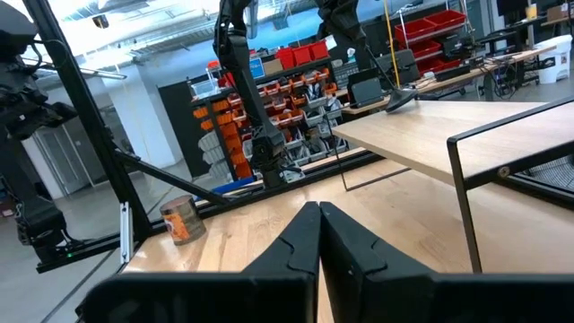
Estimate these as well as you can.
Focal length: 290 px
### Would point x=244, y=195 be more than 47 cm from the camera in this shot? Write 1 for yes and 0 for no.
1

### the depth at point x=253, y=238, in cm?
Approximately 57 cm

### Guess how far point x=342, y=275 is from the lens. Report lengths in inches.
Approximately 3 in

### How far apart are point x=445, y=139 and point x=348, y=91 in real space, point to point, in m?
Approximately 2.24 m

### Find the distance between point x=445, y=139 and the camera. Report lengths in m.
Approximately 0.33 m

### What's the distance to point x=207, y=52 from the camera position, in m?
Approximately 4.62 m

